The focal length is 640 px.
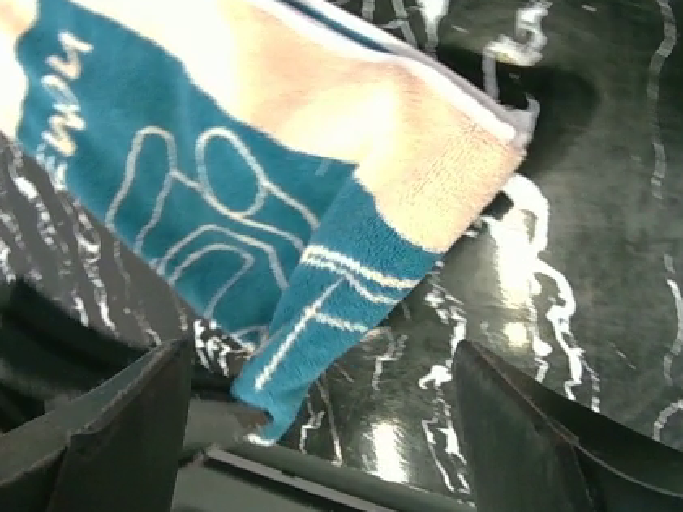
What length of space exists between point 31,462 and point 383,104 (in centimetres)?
19.9

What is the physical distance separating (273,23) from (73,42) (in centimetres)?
14.5

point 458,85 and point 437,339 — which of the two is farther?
point 437,339

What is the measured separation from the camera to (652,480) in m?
0.066

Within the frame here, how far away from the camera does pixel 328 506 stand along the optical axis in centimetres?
41.0

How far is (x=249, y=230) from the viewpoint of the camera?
0.324 meters

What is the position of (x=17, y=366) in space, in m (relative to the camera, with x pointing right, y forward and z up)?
(-0.120, 0.230, -0.041)

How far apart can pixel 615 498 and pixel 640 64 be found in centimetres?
19.4

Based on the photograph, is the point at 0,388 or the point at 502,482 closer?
the point at 502,482

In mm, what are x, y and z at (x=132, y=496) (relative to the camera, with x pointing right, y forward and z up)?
(-34, 100, -39)

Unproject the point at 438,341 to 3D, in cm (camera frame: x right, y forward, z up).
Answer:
(4.7, 31.1, -4.2)

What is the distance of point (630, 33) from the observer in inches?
8.61

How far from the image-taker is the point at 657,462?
0.076 meters

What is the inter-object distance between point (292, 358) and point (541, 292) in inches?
4.28

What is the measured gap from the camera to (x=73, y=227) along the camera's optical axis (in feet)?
1.531

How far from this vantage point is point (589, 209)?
0.811ft

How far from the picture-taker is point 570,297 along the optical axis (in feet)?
0.866

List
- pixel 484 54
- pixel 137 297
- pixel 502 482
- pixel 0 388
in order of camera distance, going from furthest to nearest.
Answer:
pixel 137 297 > pixel 484 54 > pixel 0 388 > pixel 502 482

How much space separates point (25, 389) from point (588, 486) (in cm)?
21.5

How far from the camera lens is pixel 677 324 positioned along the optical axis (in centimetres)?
24.3

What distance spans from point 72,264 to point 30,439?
436 mm

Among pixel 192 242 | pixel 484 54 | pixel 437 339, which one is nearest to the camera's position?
pixel 484 54
